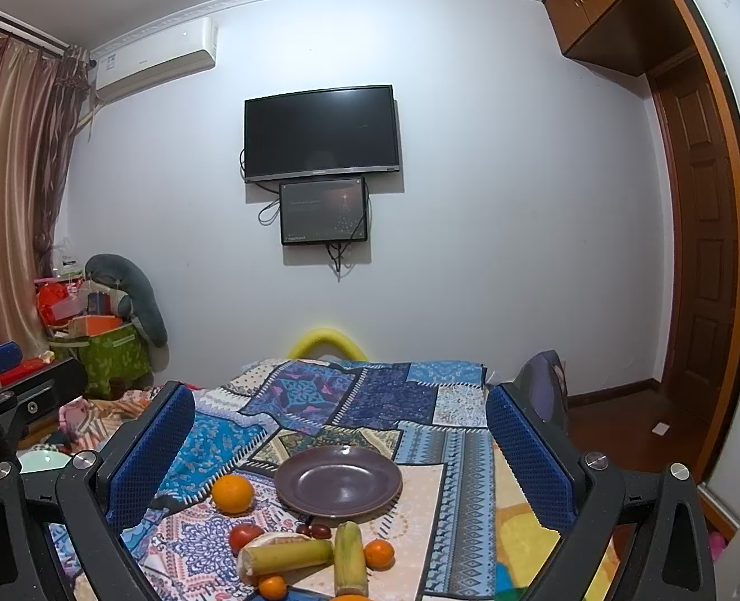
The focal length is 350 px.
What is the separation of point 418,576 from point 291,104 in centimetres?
172.9

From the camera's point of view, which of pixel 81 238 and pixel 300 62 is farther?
pixel 81 238

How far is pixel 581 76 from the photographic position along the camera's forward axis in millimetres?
1430

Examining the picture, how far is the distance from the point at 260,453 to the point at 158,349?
58.05 inches

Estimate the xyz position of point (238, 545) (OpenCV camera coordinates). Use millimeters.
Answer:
(-147, 293, 314)

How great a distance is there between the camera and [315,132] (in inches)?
57.01

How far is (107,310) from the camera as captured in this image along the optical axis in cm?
137.5

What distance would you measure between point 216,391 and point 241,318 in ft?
3.090

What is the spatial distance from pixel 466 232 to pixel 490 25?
4.054ft

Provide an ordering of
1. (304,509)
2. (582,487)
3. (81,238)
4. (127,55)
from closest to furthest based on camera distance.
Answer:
1. (582,487)
2. (304,509)
3. (127,55)
4. (81,238)

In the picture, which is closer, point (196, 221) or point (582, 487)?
point (582, 487)

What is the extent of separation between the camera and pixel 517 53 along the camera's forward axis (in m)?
1.424

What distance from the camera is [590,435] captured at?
1.424m

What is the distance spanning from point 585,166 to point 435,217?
36.79 inches

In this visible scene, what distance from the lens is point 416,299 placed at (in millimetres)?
1623

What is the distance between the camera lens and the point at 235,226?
1582mm

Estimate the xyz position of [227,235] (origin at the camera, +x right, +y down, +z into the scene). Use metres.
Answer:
(-0.696, -0.322, 1.588)

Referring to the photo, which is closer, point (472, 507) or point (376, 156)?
point (472, 507)

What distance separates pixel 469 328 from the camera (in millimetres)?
1641

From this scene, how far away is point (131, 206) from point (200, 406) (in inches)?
59.24

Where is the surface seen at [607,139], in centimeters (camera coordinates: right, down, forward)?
(138.7, -89.4, 148.3)

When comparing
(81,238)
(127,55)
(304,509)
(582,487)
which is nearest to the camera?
(582,487)

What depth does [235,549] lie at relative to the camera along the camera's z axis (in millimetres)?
314
